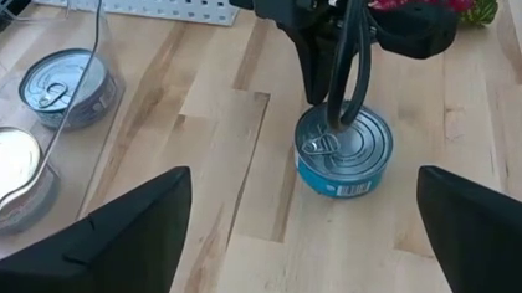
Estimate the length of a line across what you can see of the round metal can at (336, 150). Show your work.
Real size ≈ 8.1 cm
Edges: (295, 150), (392, 150)
Size in the image = 392 − 295 = 97 px
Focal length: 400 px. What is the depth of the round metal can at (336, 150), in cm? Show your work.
Distance = focal length × real size ÷ size in the image = 400 × 8.1 ÷ 97 = 33.4 cm
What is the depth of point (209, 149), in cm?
38.5
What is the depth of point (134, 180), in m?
0.367
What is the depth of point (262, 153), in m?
0.380
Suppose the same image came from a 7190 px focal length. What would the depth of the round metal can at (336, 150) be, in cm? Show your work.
Distance = focal length × real size ÷ size in the image = 7190 × 8.1 ÷ 97 = 600.4 cm
